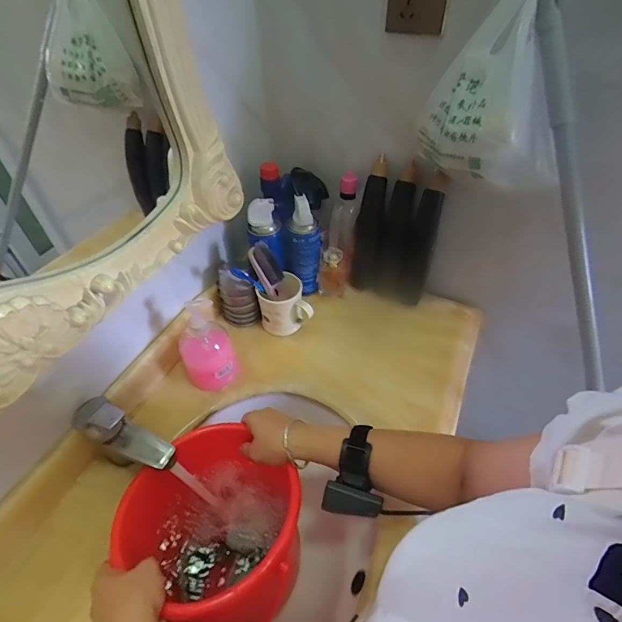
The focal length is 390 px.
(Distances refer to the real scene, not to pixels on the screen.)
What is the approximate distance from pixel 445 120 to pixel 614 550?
49.2cm

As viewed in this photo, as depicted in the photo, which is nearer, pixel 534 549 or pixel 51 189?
pixel 534 549

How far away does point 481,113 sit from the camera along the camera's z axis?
0.476m

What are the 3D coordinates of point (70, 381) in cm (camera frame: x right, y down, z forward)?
(-33.1, 9.7, 53.8)

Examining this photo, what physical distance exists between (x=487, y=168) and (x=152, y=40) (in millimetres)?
430

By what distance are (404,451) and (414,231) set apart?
417 millimetres

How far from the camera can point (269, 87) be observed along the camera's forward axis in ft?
2.161

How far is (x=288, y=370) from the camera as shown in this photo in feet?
2.275

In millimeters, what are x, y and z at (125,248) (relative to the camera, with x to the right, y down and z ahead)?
(-241, -81, 509)

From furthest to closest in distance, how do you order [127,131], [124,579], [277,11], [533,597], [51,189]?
[51,189] > [127,131] > [277,11] > [124,579] > [533,597]

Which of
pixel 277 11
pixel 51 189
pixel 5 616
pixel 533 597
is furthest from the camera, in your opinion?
pixel 51 189

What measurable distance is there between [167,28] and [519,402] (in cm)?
91.0

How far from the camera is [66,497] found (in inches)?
21.77

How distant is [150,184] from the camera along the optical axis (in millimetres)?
925

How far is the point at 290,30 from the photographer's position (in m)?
0.659

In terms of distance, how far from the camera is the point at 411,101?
0.567 metres

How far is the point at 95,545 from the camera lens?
1.668 ft

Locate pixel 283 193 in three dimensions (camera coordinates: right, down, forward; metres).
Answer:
(-0.054, -0.228, 0.757)

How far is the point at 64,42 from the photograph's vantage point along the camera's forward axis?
27.52 inches

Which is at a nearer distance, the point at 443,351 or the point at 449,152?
the point at 449,152

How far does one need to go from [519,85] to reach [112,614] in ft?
2.398

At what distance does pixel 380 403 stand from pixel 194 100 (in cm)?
52.6

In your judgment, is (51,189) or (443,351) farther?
(51,189)
